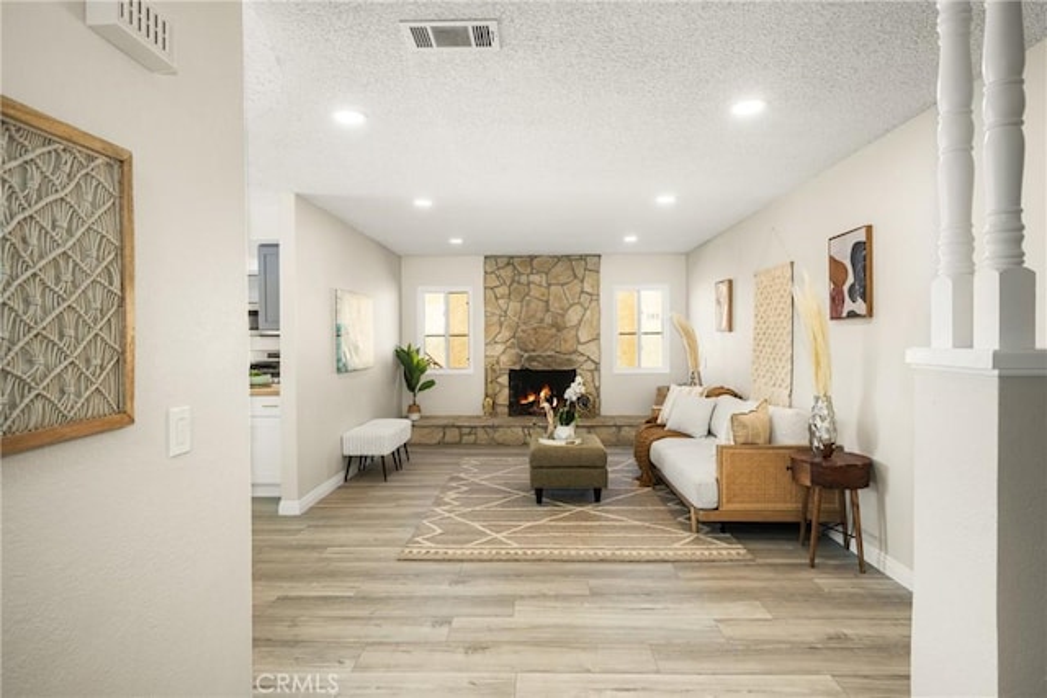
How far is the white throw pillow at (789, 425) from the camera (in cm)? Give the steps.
Edges: (771, 425), (808, 425)
Physical size ≈ 26.1 cm
Size in the image = 808 − 771 = 37 px
Focal length ≈ 560 px
Depth = focal length × physical size / size in the image = 560 × 26.1 / 37 = 395.0 cm
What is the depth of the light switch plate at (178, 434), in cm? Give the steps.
Edges: (179, 406), (180, 456)
Physical size ≈ 11.8 cm
Size in the image = √((180 − 179)² + (456 − 406)²) = 50 px
Depth = focal length × physical size / size in the image = 560 × 11.8 / 50 = 132.2 cm
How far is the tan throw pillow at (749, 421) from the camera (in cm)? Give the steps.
Edges: (761, 401), (761, 445)
Physical size ≈ 30.2 cm
Size in the image = 445 − 401 = 44 px
Depth = focal length × physical size / size in the image = 560 × 30.2 / 44 = 384.4 cm
